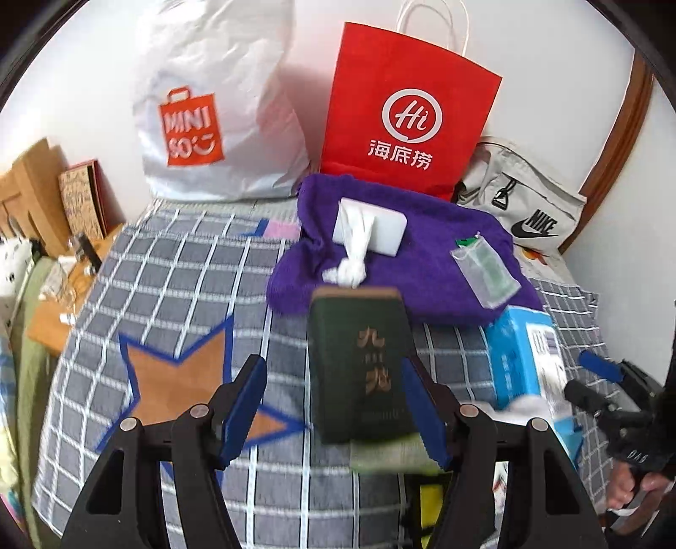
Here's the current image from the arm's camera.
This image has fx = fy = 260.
Depth reading at the purple towel at (x=402, y=262)? Give it in centimetres. Roughly is fine.
Answer:
32
which is deeper the dark green tissue pack at (x=359, y=362) or the white sponge at (x=377, y=231)
Answer:
white sponge
What's the range from the camera to the checked bedspread at (x=177, y=270)? Give it in centimetres. Roughly is fine.
Answer:
26
Check whether the point at (x=205, y=236) lies at a greater depth than the point at (x=312, y=407). Reply YES or NO.
Answer:
YES.
Which lies at a shorter distance from the camera: the point at (x=309, y=131) or the point at (x=144, y=268)?
Answer:
point at (x=144, y=268)
From the camera's point of view, is the point at (x=284, y=137) more than 70 centimetres away? Reply YES or NO.
Answer:
NO.
Give me the range from the camera to the point at (x=461, y=96). Give it in centimetres. Roughly is fine.
Answer:
25
Estimate how far from the lens the point at (x=478, y=113) is. Give it in centimetres. Roughly is fine.
Answer:
26
